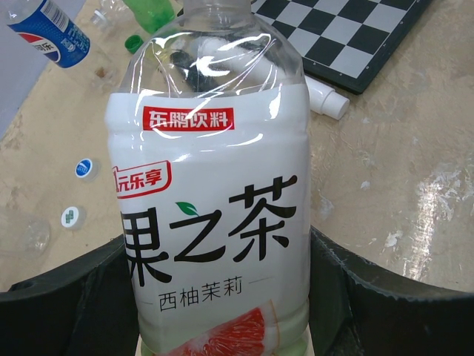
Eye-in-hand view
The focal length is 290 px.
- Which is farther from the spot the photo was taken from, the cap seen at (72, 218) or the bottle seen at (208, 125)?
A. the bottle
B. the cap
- B
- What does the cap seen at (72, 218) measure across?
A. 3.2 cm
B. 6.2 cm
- A
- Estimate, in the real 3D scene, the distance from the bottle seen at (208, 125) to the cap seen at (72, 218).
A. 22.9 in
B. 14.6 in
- B
